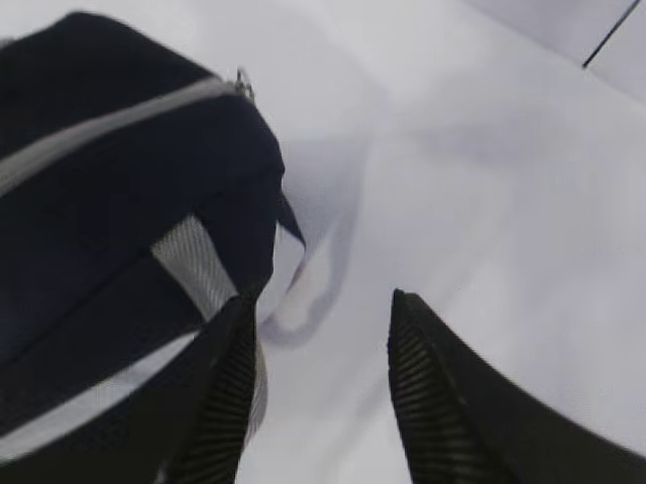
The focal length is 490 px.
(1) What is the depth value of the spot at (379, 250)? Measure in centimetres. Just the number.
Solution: 38.5
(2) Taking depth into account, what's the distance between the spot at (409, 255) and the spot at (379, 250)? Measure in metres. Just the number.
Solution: 0.024
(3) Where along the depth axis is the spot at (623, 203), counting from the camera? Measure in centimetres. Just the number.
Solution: 39.2
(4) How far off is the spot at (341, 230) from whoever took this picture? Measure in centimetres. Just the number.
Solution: 39.1
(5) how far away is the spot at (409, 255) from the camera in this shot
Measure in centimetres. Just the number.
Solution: 38.3
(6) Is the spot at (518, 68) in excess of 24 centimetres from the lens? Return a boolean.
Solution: True
